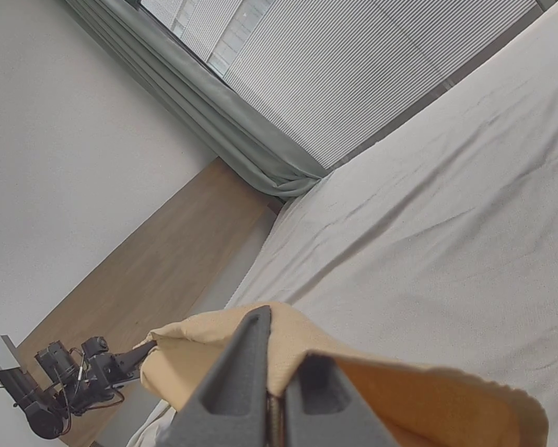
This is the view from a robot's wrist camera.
[request] How distant is the spot at (211, 146) from the spot at (65, 16)?
A: 10 ft
B: 5 ft
C: 4 ft
D: 7 ft
[reply] B: 5 ft
[request] Estimate depth: the spot at (192, 161). A rough figure will do.
[reply] 5 ft
[request] How much is the distance from the spot at (192, 161) to the spot at (346, 130)?
A: 4 ft
B: 3 ft
C: 8 ft
D: 6 ft
[reply] B: 3 ft
